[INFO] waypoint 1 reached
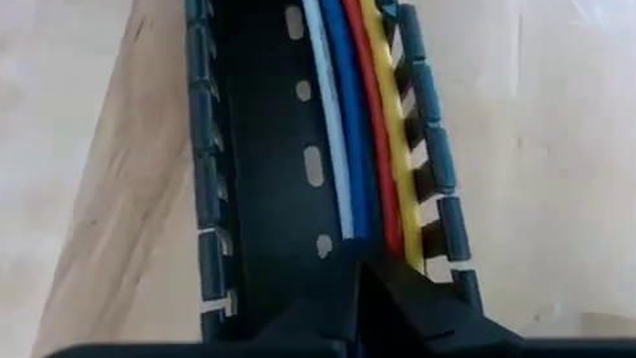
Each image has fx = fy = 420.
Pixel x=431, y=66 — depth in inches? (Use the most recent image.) 5.2 in
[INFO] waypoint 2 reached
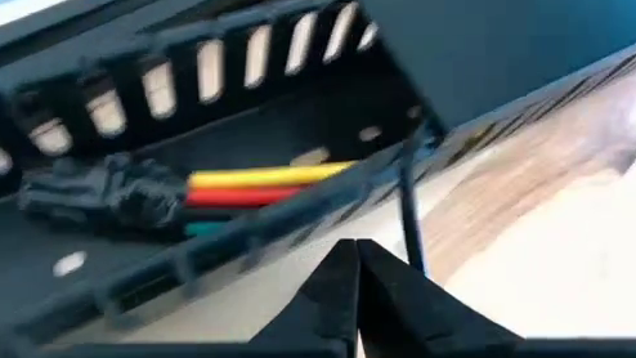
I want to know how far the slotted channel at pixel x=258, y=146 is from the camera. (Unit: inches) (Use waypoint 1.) 4.7 in
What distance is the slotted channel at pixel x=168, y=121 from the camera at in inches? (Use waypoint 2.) 5.0 in
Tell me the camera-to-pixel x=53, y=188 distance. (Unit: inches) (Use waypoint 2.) 4.4 in
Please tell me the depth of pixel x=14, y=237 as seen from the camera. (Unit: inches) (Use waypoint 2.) 4.4 in
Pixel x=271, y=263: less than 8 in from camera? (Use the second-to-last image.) yes
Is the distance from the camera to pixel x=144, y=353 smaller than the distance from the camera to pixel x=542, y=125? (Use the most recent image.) yes
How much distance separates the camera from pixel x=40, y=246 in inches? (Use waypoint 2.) 4.4 in
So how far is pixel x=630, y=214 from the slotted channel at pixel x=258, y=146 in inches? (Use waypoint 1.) 4.4 in
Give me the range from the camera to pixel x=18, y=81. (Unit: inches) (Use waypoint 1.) 5.0 in
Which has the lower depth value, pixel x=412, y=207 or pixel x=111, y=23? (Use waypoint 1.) pixel x=412, y=207
